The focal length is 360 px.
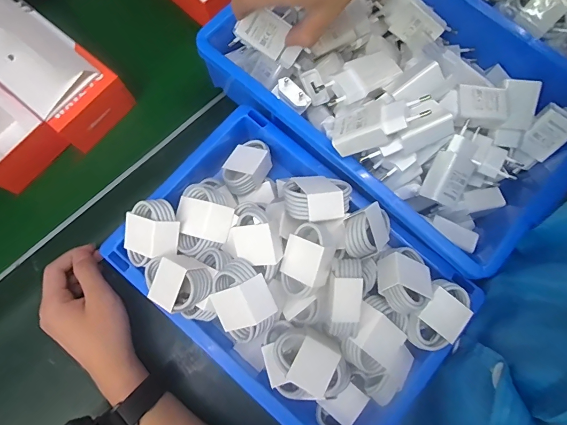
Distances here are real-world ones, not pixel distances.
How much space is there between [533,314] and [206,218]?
280mm

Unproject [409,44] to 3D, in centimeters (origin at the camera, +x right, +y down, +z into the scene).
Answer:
(13.8, -18.4, 39.8)

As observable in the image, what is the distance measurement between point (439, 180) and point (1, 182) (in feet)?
1.528

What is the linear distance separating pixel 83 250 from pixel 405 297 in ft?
1.047

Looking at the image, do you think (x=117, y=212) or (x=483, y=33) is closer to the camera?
(x=483, y=33)

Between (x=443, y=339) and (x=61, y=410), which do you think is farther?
(x=61, y=410)

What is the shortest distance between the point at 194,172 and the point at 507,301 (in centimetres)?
33.2

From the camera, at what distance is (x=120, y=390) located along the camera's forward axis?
0.332 m

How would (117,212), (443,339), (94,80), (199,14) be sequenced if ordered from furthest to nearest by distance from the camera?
(117,212) > (199,14) > (94,80) > (443,339)

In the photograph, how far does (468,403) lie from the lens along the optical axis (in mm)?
274

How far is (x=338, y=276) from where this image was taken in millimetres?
291

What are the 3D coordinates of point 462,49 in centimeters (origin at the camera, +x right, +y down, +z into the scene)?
(20.2, -18.5, 41.1)

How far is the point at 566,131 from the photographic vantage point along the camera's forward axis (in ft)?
1.158

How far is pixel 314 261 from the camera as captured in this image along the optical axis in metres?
0.302

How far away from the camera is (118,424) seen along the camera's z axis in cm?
32.1

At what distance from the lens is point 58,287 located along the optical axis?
34.4cm

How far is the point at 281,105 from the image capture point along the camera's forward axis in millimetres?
351

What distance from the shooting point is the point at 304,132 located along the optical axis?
1.136ft

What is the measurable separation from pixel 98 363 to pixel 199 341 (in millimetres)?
100

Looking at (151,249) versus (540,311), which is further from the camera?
(151,249)

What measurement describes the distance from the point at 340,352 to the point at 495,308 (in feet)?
0.479

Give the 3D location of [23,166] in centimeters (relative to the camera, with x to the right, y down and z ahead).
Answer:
(-29.2, -5.2, 40.8)

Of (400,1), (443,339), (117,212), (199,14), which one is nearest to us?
(443,339)
